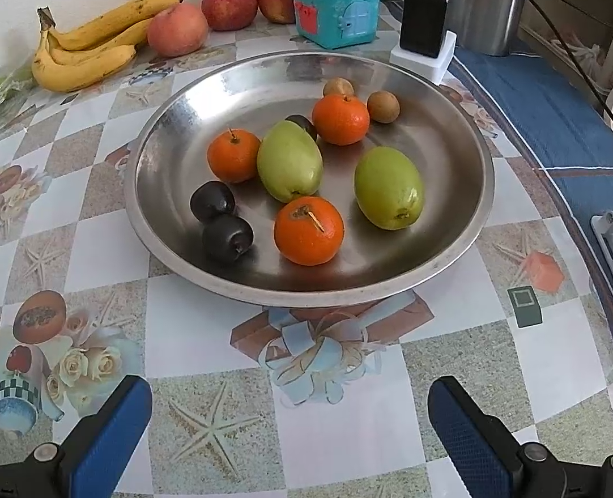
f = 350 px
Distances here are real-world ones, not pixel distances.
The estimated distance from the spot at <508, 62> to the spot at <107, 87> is 49 cm.
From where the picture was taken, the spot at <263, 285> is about 18 cm away.
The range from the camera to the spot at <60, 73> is 32 cm.
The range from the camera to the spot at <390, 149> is 20 cm.
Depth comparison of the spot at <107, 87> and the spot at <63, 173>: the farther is the spot at <107, 87>.
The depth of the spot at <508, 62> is 35 cm.
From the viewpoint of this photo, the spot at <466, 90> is 30 cm away.
